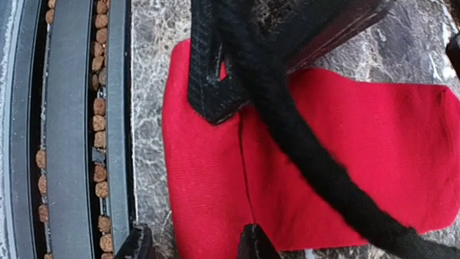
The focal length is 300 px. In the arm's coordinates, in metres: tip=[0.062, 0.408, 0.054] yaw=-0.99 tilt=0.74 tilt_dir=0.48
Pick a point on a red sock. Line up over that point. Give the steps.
Red sock: at (397, 135)
Going straight down, the gripper lands at: (192, 225)
Gap right in the image ≈ 0.097 m
Gap up in the image ≈ 0.035 m
Image right, in the arm's axes = (cos(yaw), sin(yaw)) = (cos(-0.99), sin(-0.99)) = (0.549, -0.836)
Image up, in the arm's axes = (-sin(yaw), cos(yaw)) = (0.836, 0.549)
Move = gap right × image right + gap up × image up = 0.097 × (0.549, -0.836) + 0.035 × (0.836, 0.549) = (0.083, -0.062) m
Target = tip + move = (0.062, 0.408) + (0.083, -0.062) = (0.145, 0.346) m
Distance to move = √(0.083² + (-0.062)²) = 0.104 m
Lined up before moving (within 0.02 m)? 0.104 ≥ 0.02, so no
